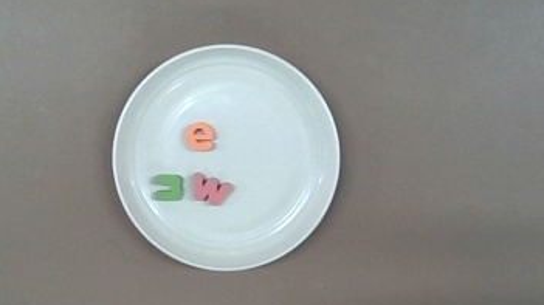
true width of the beige plate: 0.200 m
